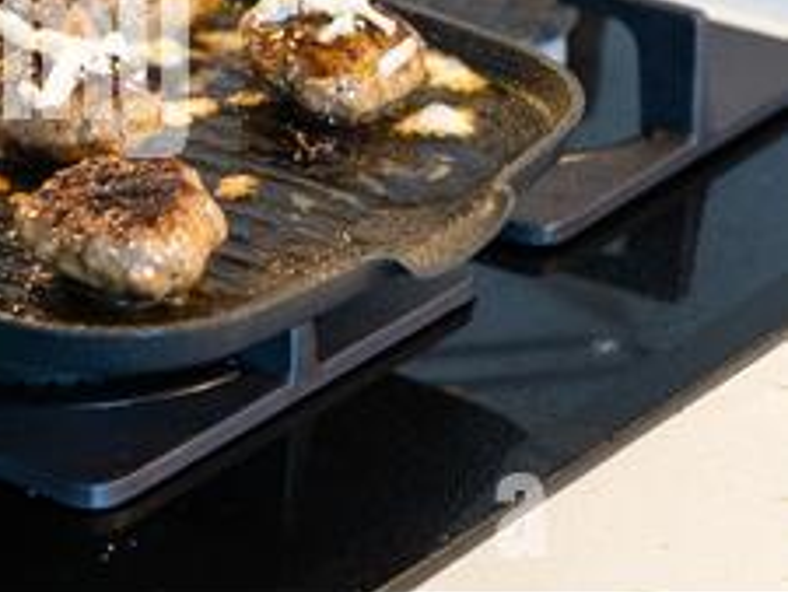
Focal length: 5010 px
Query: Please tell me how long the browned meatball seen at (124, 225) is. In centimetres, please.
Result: About 6 centimetres
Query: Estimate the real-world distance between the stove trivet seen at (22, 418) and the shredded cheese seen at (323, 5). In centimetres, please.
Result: About 20 centimetres
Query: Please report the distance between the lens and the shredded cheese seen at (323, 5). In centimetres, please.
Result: About 160 centimetres
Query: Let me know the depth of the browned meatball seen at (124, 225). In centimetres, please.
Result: About 145 centimetres
